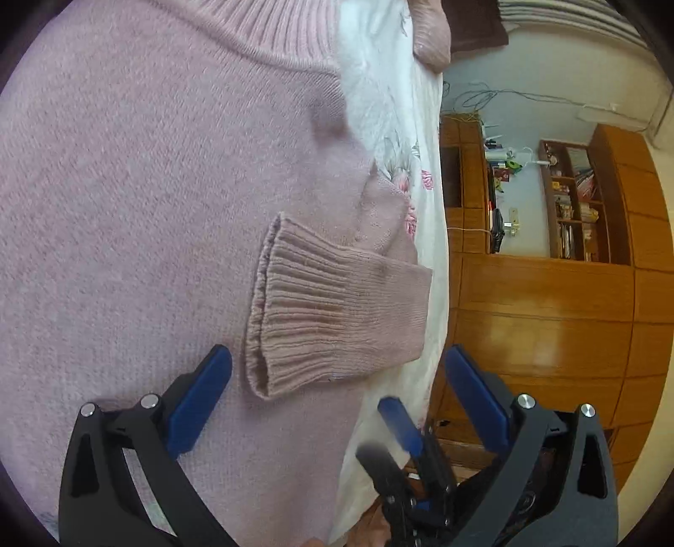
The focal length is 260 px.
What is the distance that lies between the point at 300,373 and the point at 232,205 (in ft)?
0.36

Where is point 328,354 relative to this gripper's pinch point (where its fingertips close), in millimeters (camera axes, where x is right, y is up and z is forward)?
(-8, -22, 56)

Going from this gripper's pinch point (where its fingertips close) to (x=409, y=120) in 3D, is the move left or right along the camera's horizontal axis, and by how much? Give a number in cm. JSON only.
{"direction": "right", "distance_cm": 10.8}

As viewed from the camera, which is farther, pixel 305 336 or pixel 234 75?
pixel 305 336

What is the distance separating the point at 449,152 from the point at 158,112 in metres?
2.22

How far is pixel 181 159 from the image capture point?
0.294 feet

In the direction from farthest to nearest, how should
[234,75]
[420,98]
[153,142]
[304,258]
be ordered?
[420,98]
[304,258]
[234,75]
[153,142]

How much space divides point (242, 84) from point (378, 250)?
179mm

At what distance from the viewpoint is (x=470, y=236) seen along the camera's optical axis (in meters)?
1.64

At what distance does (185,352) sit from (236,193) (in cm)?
8.1

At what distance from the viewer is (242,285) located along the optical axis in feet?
0.41

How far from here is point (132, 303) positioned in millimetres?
76

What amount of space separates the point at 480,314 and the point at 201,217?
5.789 ft

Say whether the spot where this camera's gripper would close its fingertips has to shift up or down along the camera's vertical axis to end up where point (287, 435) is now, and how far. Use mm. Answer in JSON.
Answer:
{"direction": "down", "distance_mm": 82}

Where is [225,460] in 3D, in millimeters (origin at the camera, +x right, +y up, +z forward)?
(-69, -111, 116)

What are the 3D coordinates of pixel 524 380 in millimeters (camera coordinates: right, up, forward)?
(1220, -681, 1281)

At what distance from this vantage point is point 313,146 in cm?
16.2

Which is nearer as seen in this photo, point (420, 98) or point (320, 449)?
point (320, 449)

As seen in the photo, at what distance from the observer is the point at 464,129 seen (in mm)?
1732

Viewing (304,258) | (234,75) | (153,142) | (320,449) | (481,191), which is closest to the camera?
(153,142)

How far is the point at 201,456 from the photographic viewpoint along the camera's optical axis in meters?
0.10

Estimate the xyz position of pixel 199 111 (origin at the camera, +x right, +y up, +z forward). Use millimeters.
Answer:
(-66, 78, 90)

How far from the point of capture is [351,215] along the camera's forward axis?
0.678ft

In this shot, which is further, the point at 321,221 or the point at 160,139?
the point at 321,221

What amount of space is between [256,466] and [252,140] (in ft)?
0.68

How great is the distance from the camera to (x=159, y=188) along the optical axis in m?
0.08

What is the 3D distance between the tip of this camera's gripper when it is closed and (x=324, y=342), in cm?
5.4
